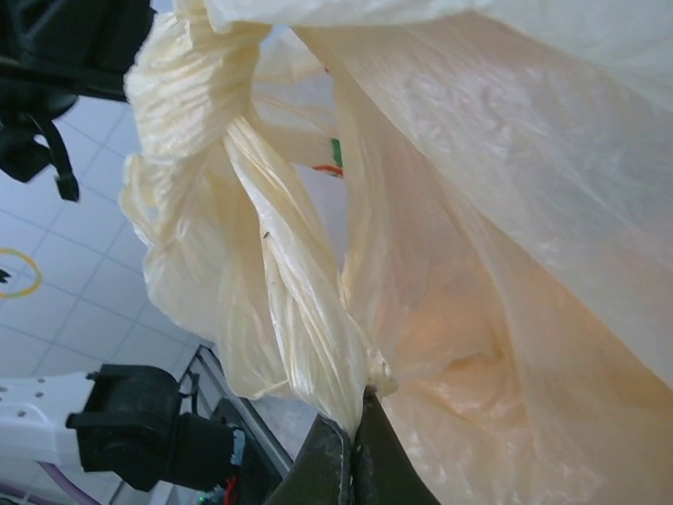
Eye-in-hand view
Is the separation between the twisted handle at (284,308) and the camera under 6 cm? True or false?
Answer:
false
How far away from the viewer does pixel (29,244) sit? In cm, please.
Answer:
61 cm
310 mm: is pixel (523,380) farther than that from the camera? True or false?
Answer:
false
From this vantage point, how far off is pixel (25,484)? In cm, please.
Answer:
57 cm
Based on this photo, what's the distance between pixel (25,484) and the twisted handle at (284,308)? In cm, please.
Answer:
68 cm
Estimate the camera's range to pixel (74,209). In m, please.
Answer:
0.63 m
